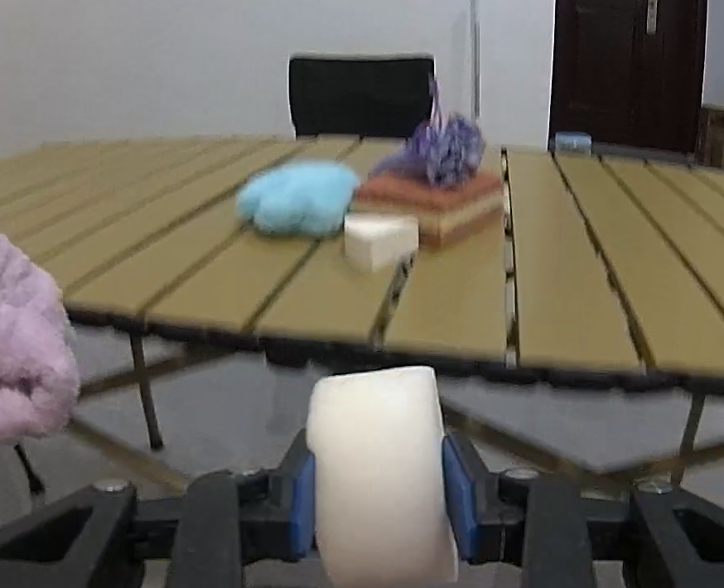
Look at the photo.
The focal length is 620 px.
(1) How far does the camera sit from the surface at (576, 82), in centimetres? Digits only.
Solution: 381.4
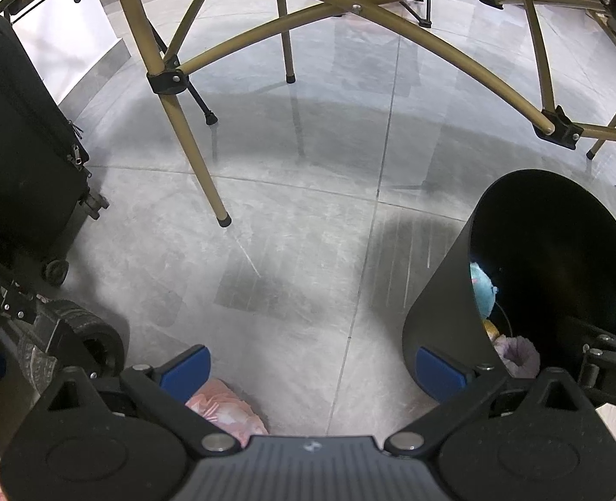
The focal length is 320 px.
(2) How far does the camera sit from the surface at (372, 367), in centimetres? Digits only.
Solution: 44.1
